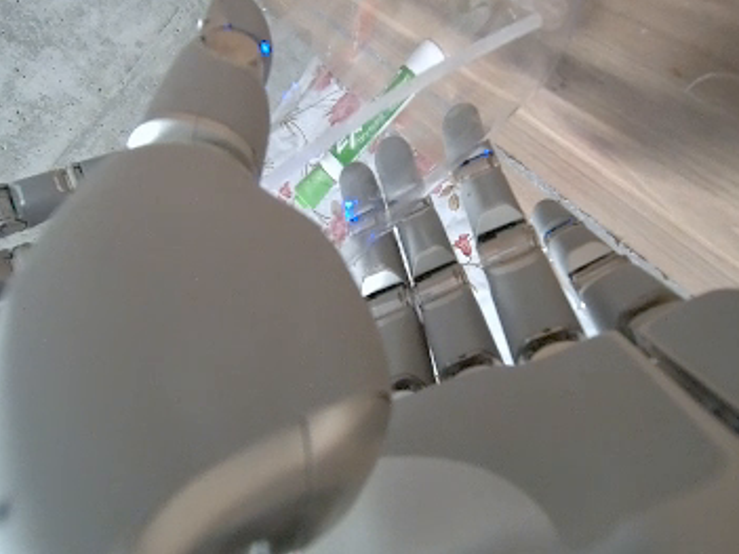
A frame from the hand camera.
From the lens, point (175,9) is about 28.7 inches away.
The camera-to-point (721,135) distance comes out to 5.2 inches.
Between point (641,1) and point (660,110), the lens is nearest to point (641,1).
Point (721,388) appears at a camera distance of 2.5 inches.
